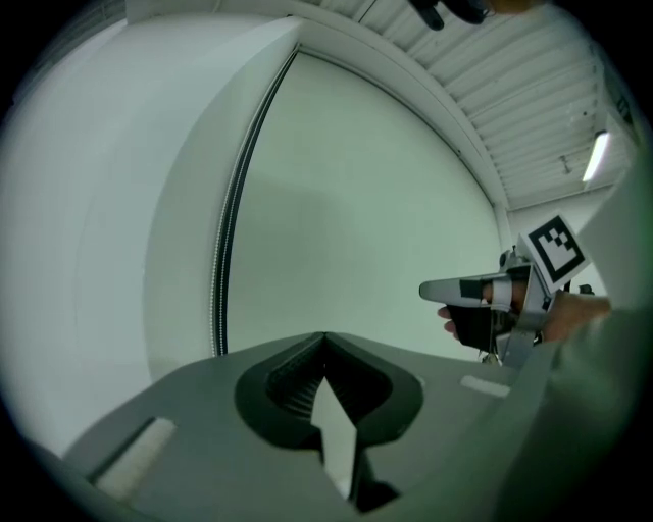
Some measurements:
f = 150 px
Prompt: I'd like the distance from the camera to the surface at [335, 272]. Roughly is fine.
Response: Close to 353 mm.

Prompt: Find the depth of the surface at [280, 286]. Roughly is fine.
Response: Maybe 296 mm.

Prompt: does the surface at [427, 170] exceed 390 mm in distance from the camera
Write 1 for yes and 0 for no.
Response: 1

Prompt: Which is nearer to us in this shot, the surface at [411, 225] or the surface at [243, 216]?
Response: The surface at [243, 216] is nearer the lens.

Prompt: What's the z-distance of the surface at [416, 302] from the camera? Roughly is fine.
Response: Approximately 472 mm.

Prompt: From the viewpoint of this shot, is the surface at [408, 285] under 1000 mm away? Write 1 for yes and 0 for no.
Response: 1

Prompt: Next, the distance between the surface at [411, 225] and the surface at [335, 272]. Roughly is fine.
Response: They're about 364 mm apart.

